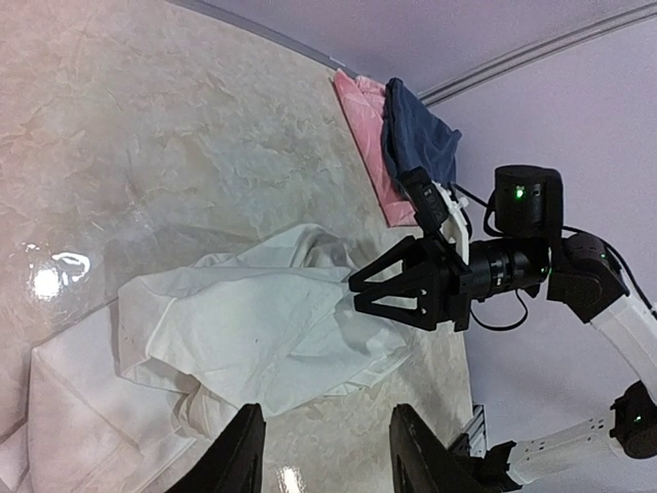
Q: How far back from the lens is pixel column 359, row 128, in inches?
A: 20.9 inches
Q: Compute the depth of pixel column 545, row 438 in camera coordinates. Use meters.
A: 0.404 meters
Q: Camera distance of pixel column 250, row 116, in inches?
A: 15.5 inches
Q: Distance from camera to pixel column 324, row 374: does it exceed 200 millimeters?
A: yes
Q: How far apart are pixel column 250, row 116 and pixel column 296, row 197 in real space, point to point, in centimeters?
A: 11.3 centimeters
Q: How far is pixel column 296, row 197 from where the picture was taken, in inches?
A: 16.4 inches
